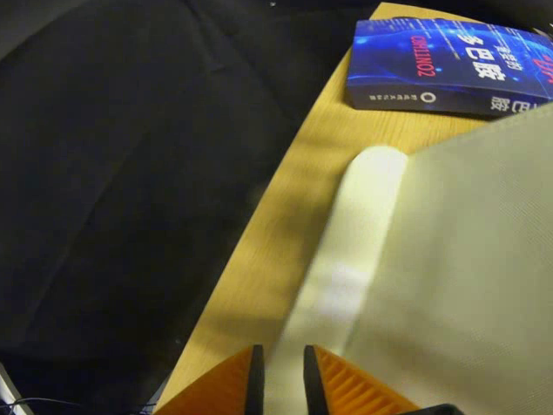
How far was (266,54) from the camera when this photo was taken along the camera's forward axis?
58.1 centimetres

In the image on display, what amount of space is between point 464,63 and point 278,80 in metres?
0.510

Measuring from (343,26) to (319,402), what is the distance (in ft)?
2.326

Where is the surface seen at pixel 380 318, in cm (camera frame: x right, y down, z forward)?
(6.5, 7.8, 15.7)

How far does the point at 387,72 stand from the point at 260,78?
0.469 m

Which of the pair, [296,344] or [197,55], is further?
[197,55]

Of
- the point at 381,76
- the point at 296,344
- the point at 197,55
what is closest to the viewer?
the point at 296,344

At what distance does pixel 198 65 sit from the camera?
501mm

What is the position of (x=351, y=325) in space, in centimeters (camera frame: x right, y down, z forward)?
(5.1, 9.1, 17.4)

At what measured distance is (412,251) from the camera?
161mm

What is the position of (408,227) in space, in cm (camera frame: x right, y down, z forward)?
(8.7, 1.3, 17.4)

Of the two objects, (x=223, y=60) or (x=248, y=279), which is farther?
(x=223, y=60)

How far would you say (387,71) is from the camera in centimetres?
21.1

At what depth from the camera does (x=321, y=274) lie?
190mm

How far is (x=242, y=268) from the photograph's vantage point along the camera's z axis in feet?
0.731

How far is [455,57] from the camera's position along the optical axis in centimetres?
18.5

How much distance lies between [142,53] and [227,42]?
216 mm

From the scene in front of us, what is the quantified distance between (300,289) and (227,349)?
0.274 ft

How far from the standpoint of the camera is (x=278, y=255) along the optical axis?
0.216m

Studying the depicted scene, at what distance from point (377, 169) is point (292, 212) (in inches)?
3.05

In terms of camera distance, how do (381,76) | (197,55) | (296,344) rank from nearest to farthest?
(296,344), (381,76), (197,55)

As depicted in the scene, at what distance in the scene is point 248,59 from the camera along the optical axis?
578 millimetres

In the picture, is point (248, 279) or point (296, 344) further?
point (248, 279)
